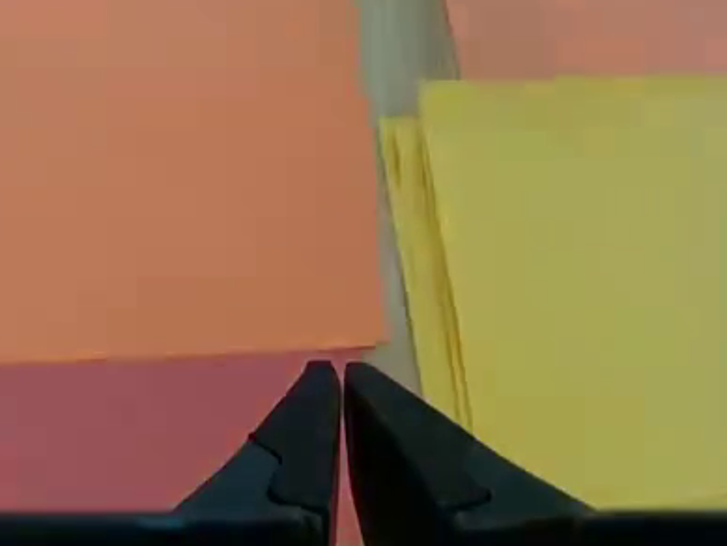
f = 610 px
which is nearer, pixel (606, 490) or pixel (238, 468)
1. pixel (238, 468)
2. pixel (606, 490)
1. pixel (238, 468)
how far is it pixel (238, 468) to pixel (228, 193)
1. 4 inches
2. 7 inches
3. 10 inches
3. 10 inches
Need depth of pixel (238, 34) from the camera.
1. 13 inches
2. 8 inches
1. 13 inches
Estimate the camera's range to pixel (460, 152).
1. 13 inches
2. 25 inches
1. 13 inches
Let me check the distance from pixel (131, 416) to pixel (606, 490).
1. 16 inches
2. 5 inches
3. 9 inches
3. 9 inches
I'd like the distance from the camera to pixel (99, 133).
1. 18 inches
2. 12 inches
2. 12 inches
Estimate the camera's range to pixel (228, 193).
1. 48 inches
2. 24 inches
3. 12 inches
3. 12 inches
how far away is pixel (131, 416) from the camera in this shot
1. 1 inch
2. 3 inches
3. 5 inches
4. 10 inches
4. 10 inches
